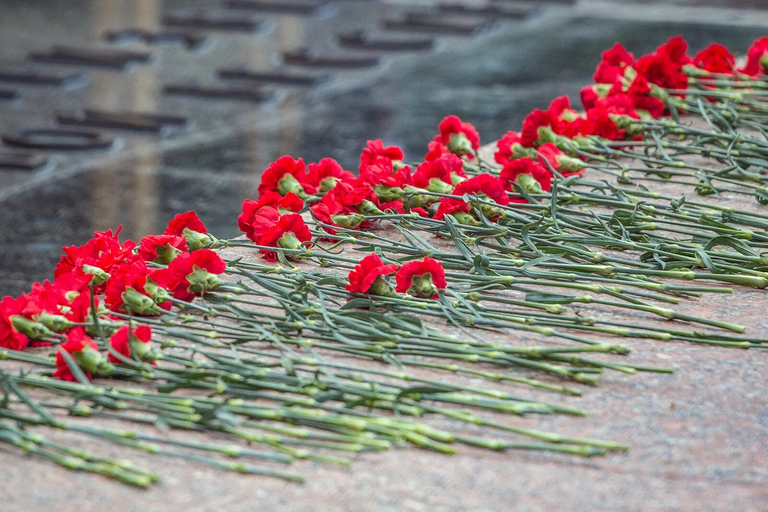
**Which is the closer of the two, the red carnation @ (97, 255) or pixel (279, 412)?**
pixel (279, 412)

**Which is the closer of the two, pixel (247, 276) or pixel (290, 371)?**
pixel (290, 371)

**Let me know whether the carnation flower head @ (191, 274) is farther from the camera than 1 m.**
yes

